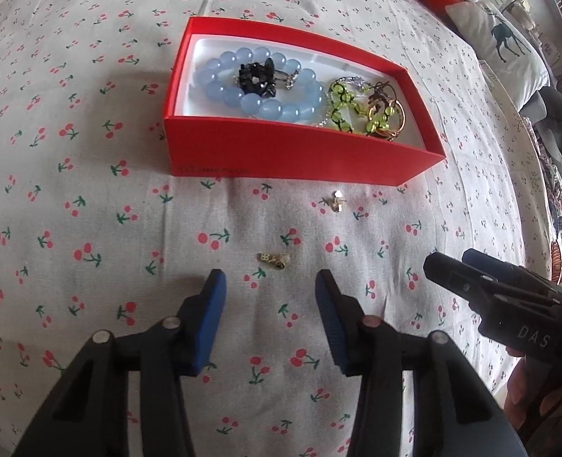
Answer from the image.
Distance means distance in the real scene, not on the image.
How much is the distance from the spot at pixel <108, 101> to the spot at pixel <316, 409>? Best guess: 24.8 centimetres.
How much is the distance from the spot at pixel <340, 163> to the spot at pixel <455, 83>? Best guess: 41.3 centimetres.
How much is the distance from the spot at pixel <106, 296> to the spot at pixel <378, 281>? Best guess: 17.6 centimetres.
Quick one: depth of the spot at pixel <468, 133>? Somewhere near 27.1 centimetres.
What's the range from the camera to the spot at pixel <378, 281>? 16.4 centimetres.
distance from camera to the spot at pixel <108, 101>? 12.0 centimetres or so.
